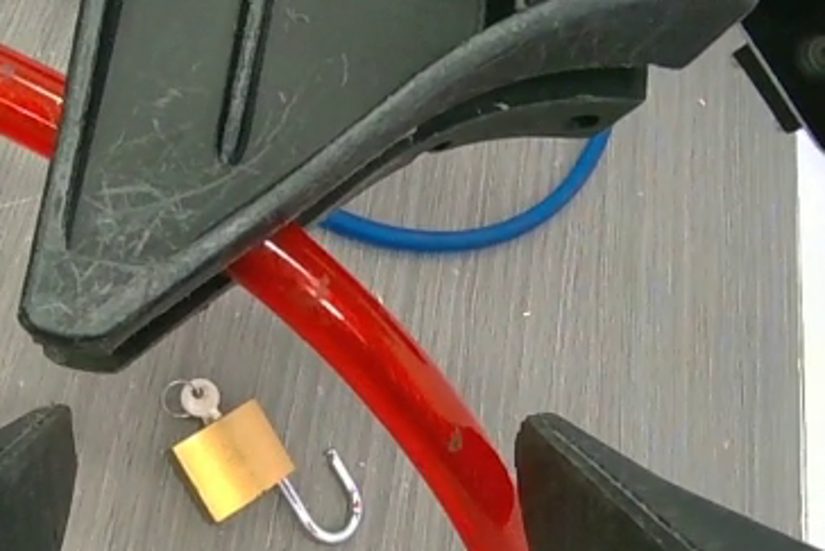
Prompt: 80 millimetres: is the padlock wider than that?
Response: No.

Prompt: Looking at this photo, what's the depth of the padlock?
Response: Around 401 millimetres.

